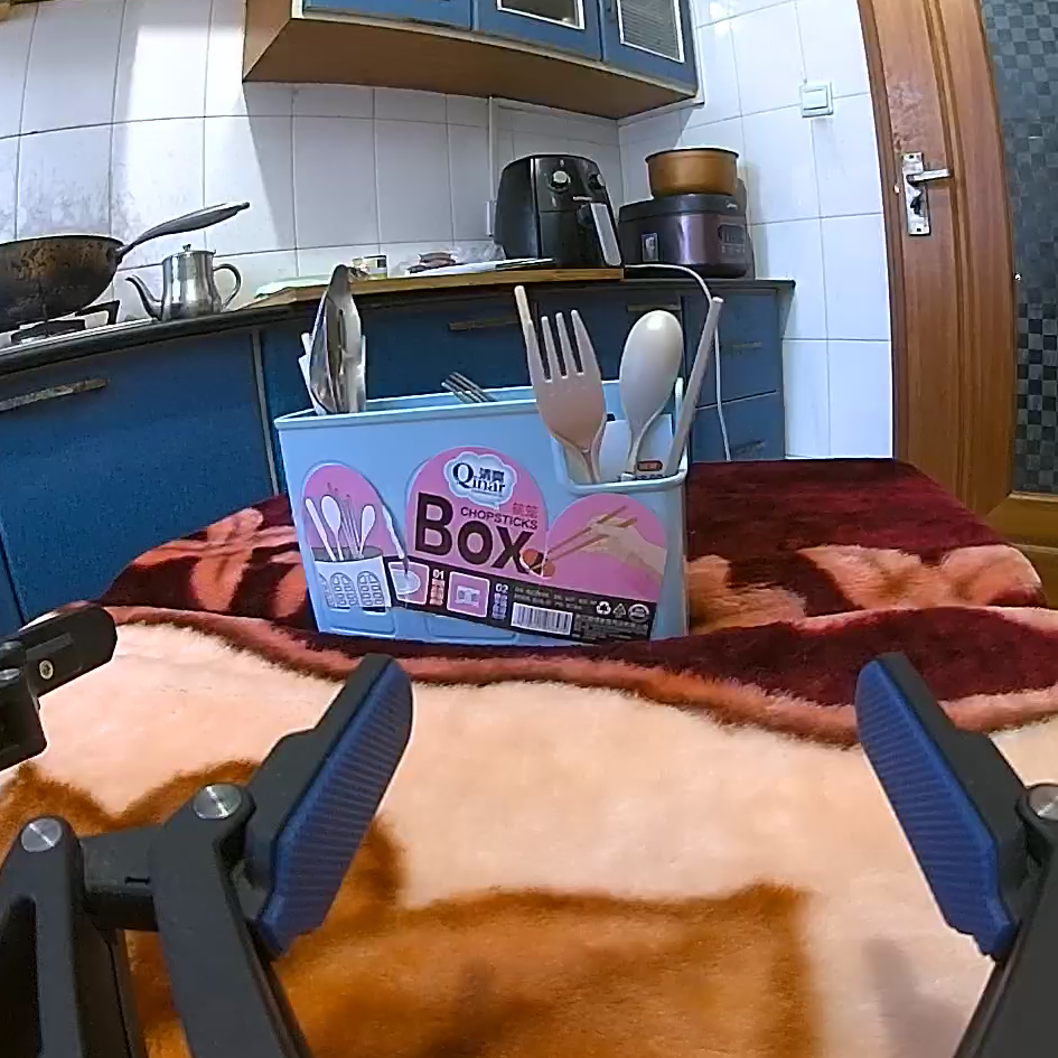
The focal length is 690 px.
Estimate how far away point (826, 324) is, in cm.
157.4
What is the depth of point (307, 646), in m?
0.293
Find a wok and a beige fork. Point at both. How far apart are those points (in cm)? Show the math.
Wok: pixel (83, 261), depth ≈ 68.2 cm
Beige fork: pixel (562, 363), depth ≈ 25.9 cm
Gap across the image ≈ 76.5 cm
Depth gap = 68.2 − 25.9 = 42.3 cm
Straight-line distance = √(gap across the image² + depth gap²) = √(76.5² + 42.3²) = 87.4 cm
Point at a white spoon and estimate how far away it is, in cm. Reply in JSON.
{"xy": [656, 337], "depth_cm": 31.6}
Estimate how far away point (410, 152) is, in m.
1.370
